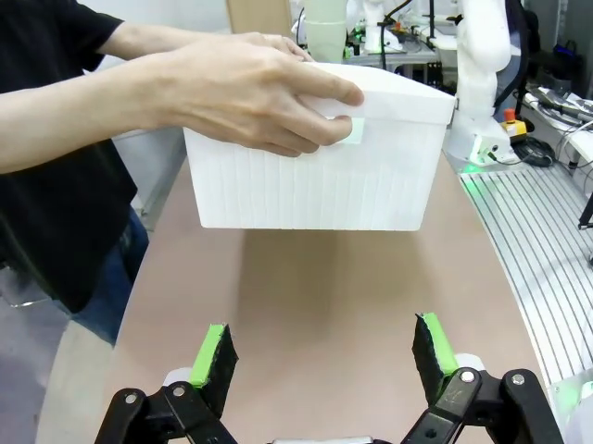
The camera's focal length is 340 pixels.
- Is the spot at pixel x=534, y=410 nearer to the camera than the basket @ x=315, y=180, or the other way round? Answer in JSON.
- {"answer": "spot at pixel x=534, y=410"}
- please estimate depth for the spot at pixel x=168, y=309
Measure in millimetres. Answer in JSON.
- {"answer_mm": 487}
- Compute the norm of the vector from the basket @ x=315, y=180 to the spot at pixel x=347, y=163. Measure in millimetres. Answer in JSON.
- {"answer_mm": 35}
